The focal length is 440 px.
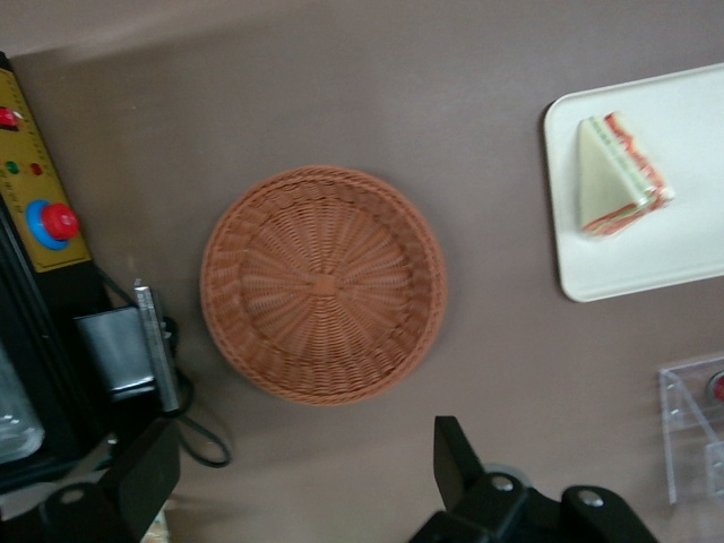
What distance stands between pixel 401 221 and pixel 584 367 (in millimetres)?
339

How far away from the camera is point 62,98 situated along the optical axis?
0.530 meters

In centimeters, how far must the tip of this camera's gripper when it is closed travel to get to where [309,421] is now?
48.6

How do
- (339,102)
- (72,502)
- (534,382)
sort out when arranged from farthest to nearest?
(534,382), (339,102), (72,502)

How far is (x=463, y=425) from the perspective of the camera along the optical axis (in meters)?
0.626

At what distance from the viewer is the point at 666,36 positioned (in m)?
0.530

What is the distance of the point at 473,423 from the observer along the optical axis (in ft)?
2.054

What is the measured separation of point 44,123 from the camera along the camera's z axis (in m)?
0.535

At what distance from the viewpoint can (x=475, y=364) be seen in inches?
23.94

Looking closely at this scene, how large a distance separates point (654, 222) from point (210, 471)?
703 mm

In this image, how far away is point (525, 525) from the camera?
0.324 feet

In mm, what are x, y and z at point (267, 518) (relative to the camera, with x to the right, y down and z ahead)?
(-146, 360, 651)

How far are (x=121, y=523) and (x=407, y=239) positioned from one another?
468 mm

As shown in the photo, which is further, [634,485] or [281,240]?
[634,485]

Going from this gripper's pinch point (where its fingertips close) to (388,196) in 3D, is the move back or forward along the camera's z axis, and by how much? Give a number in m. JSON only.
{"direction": "forward", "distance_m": 0.341}

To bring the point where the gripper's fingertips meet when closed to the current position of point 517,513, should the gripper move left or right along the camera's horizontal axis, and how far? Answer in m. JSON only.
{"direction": "right", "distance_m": 0.045}

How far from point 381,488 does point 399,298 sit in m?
0.294

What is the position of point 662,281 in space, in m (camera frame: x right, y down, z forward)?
(0.401, 0.005, 0.588)

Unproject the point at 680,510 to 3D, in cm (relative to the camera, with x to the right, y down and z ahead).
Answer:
(47.4, 35.1, 65.8)

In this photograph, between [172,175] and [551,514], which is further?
[172,175]

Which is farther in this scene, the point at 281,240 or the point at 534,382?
the point at 534,382

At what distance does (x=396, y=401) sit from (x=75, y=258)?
17.76 inches

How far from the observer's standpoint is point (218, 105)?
1.757 feet

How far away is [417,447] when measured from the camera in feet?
2.073

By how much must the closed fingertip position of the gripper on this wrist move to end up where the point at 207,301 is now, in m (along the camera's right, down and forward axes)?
(-0.176, -0.024, 0.358)

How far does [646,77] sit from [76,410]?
0.775 meters

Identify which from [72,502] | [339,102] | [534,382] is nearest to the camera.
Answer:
[72,502]
